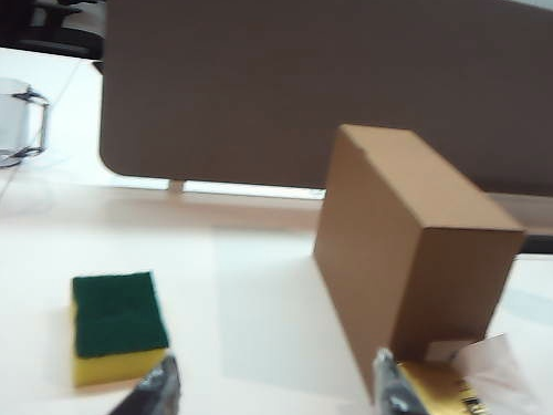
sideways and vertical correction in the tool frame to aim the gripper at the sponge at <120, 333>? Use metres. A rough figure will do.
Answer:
Left by 0.16 metres and down by 0.23 metres
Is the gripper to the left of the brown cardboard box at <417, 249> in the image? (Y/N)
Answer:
Y
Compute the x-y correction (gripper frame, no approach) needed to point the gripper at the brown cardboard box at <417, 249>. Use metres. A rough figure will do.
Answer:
Right by 0.07 metres and down by 0.15 metres
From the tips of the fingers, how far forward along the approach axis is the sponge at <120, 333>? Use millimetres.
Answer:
About 226 millimetres
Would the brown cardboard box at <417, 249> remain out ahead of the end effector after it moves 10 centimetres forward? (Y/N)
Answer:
Y
